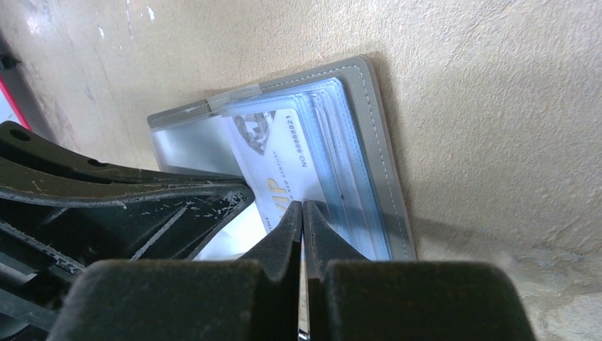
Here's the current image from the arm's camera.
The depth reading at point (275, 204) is 169 mm.
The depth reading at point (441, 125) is 110 mm.
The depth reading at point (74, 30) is 241 mm.
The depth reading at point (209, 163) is 197 mm.
